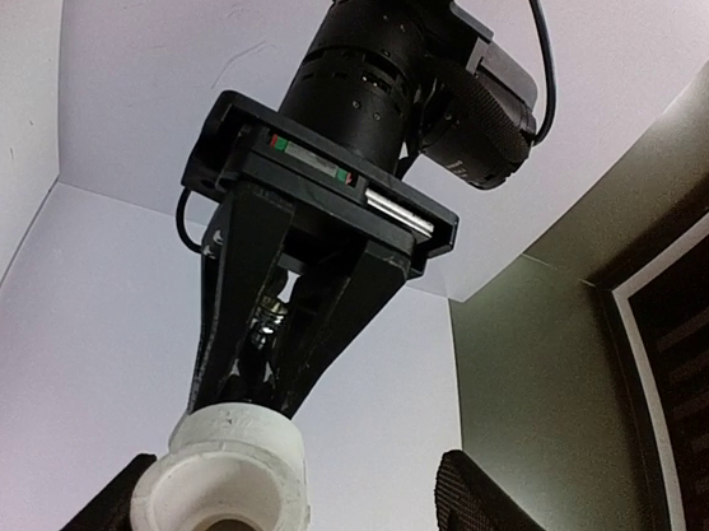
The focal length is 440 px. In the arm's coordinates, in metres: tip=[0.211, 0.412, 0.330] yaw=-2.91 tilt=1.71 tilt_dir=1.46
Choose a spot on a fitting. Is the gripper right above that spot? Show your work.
Fitting: at (228, 494)
Going straight down, the gripper lands at: (249, 465)
Offset right in the picture ≈ -0.003 m
Offset up in the picture ≈ 0.007 m (as if seen from straight overhead; perspective puts the point's pixel below the landing spot)
Picture right, in the arm's axes = (cos(yaw), sin(yaw)) = (cos(-2.91), sin(-2.91)) = (-0.973, -0.230)
Picture up, in the arm's axes = (-sin(yaw), cos(yaw)) = (0.230, -0.973)
Move = offset right * picture right + offset up * picture up = -0.003 * (-0.973, -0.230) + 0.007 * (0.230, -0.973) = (0.005, -0.006) m
New position = tip + move = (0.211, 0.412) + (0.005, -0.006) = (0.216, 0.406) m
Distance to move = sqrt(0.005^2 + (-0.006)^2) = 0.008 m
Lined up (within 0.02 m)? 0.008 < 0.02, so yes
